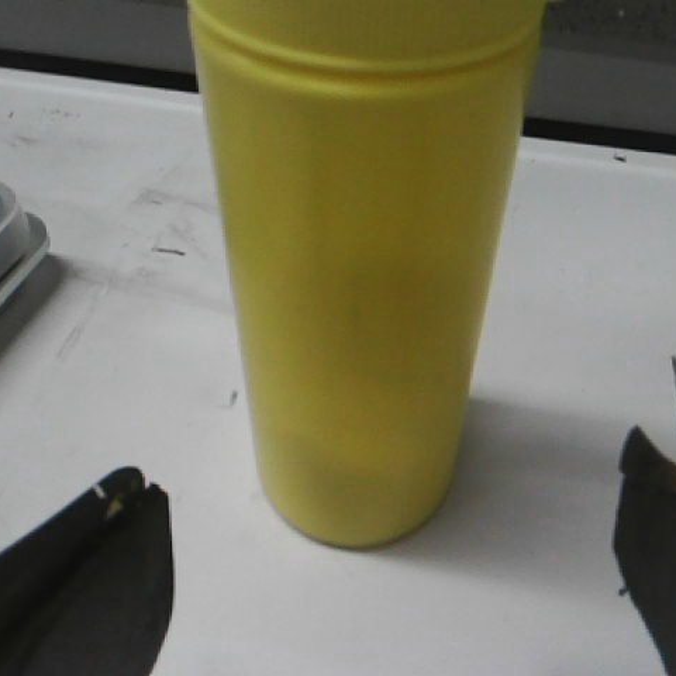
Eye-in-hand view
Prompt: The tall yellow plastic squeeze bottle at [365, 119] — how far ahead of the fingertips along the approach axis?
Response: 0.7 inches.

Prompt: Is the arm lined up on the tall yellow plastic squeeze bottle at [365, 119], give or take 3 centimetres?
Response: No.

